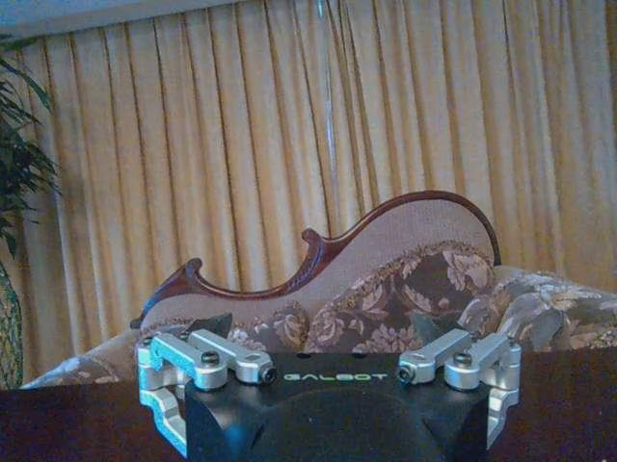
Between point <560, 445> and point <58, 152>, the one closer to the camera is point <560, 445>.
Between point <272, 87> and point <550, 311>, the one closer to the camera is point <550, 311>.
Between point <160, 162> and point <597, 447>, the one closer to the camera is point <597, 447>.
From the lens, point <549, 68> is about 7 feet away.
